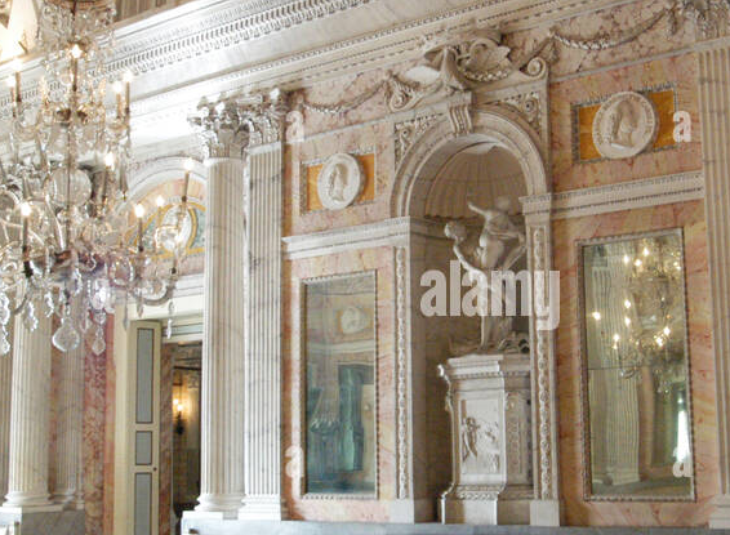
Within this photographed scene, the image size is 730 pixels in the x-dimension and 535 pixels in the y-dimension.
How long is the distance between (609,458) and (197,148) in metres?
5.60

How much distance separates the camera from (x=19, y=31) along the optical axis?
12118 mm

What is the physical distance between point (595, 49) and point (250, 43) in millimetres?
3428

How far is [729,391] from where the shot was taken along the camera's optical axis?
21.6 ft

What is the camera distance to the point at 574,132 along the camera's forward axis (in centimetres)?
778

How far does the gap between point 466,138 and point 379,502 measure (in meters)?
2.97

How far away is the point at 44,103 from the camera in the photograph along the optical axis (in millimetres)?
7174

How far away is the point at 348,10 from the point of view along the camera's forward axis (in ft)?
29.9

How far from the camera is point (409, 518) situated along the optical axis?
809cm

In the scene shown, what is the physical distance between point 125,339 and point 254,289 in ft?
10.1

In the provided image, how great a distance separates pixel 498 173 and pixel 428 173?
662 millimetres

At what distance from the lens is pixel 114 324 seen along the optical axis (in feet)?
39.6

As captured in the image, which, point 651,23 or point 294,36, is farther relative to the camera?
point 294,36

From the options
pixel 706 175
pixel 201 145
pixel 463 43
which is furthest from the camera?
pixel 201 145

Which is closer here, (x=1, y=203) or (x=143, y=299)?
(x=143, y=299)

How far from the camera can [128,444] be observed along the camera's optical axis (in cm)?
1176

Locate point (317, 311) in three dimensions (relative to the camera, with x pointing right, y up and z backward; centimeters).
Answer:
(-38, -38, -910)

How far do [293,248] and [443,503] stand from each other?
266 cm

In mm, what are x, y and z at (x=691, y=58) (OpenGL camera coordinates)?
(2261, 1442, -7210)

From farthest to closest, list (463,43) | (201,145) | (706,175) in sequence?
(201,145) → (463,43) → (706,175)

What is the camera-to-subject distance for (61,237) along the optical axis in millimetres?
7019

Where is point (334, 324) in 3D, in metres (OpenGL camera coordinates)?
(-0.24, -0.49, -8.97)
